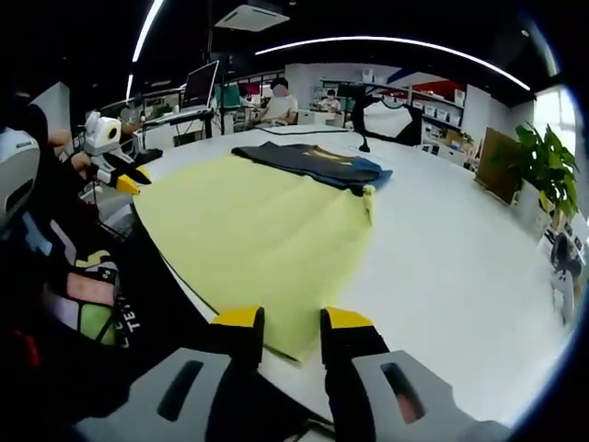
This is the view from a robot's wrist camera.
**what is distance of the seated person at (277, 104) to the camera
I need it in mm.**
2281 millimeters

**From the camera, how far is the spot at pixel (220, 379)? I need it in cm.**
4.4 centimeters

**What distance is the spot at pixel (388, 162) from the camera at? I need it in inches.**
19.2 inches

